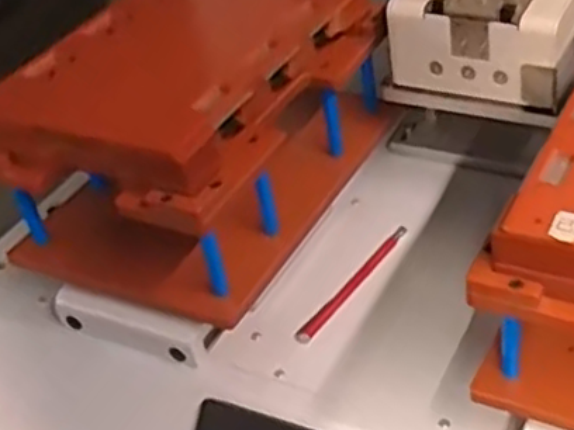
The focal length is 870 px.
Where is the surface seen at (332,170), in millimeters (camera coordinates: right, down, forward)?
(36, -34, 675)

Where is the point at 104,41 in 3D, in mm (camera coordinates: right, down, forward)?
(-124, -120, 629)

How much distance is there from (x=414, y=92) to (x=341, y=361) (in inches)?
8.61

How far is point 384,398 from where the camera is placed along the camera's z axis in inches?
22.08

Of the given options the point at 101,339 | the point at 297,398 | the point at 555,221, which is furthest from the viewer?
the point at 101,339

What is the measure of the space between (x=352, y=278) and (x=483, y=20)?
211 millimetres

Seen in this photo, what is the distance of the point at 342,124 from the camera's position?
692mm

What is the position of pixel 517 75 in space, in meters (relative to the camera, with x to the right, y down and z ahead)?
(0.165, -0.100, 0.608)

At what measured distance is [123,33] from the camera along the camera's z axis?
0.650m

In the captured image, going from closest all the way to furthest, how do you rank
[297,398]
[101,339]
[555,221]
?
[555,221] < [297,398] < [101,339]

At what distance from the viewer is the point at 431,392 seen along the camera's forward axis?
1.836 feet

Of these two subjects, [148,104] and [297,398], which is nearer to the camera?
[297,398]

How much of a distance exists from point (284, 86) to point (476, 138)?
199 millimetres

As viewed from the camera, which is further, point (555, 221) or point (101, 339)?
point (101, 339)

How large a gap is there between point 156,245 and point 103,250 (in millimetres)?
43

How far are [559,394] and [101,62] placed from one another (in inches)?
14.89

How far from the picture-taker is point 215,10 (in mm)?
699

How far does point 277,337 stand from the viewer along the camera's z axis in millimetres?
618

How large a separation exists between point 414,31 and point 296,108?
13.4 centimetres

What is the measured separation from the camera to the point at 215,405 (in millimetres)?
591

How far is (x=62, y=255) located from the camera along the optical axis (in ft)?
2.131

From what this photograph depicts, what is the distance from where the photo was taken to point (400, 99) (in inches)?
26.65
